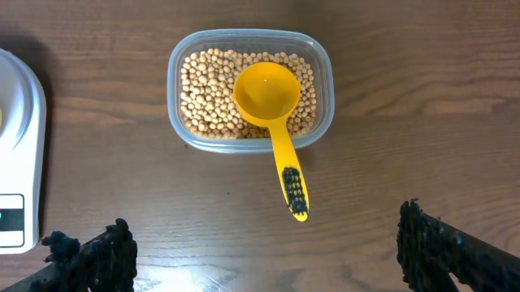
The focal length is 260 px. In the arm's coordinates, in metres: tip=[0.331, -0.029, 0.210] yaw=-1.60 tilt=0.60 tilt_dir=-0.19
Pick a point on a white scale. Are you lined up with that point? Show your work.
White scale: pixel (22, 97)
Spot straight below the gripper: (237, 203)
Gap right in the image ~ -0.222 m
Gap up in the image ~ 0.109 m
Image right, in the arm's axes = (cos(yaw), sin(yaw)) = (cos(-1.60), sin(-1.60)) = (-0.029, -1.000)
Image up, in the arm's axes = (-sin(yaw), cos(yaw)) = (1.000, -0.029)
Move = gap right * image right + gap up * image up = -0.222 * (-0.029, -1.000) + 0.109 * (1.000, -0.029) = (0.115, 0.219) m
New position = tip + move = (0.331, -0.029) + (0.115, 0.219) = (0.446, 0.190) m
Length of the move = sqrt(0.115**2 + 0.219**2) = 0.247 m
Lined up (within 0.02 m)? 0.247 >= 0.02, so no
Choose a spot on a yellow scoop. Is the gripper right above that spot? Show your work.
Yellow scoop: pixel (266, 94)
Spot straight below the gripper: (237, 203)
Gap right in the image ~ 0.026 m
Gap up in the image ~ 0.114 m
Image right, in the arm's axes = (cos(yaw), sin(yaw)) = (cos(-1.60), sin(-1.60)) = (-0.029, -1.000)
Image up, in the arm's axes = (-sin(yaw), cos(yaw)) = (1.000, -0.029)
Move = gap right * image right + gap up * image up = 0.026 * (-0.029, -1.000) + 0.114 * (1.000, -0.029) = (0.113, -0.029) m
New position = tip + move = (0.331, -0.029) + (0.113, -0.029) = (0.444, -0.058) m
Length of the move = sqrt(0.113**2 + (-0.029)**2) = 0.117 m
Lined up (within 0.02 m)? 0.117 >= 0.02, so no
